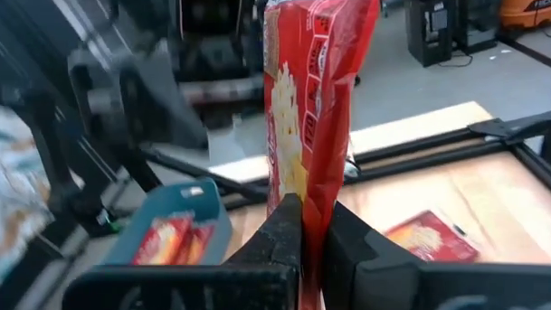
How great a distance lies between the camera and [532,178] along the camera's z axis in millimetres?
484

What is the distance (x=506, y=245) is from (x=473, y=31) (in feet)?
8.457

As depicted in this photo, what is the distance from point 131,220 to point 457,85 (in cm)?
231.0

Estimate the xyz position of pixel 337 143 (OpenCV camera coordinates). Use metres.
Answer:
(0.015, -0.003, 0.073)

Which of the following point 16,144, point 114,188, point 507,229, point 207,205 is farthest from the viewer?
point 114,188

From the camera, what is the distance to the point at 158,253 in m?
0.533

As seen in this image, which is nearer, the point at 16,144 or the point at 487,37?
the point at 16,144

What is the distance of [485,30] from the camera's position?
2340 mm

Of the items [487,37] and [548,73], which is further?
[487,37]

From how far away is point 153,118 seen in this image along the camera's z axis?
0.190 meters

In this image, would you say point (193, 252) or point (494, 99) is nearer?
point (193, 252)

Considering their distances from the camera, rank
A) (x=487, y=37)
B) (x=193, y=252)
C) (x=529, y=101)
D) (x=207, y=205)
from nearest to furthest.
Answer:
(x=193, y=252)
(x=207, y=205)
(x=529, y=101)
(x=487, y=37)

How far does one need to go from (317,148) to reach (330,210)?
0.057ft

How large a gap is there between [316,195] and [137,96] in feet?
0.503

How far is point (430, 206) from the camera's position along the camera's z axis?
1.680ft

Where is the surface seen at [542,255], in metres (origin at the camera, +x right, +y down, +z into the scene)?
(0.360, 0.135, 0.395)

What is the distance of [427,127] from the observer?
2.165ft

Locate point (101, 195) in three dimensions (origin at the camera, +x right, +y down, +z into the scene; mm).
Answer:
(-1566, 367, 2609)

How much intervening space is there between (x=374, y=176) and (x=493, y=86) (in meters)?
1.932

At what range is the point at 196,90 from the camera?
0.213 metres

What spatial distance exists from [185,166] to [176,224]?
120 millimetres

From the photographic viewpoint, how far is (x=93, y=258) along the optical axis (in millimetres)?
2086

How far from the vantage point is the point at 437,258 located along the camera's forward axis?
42.7cm
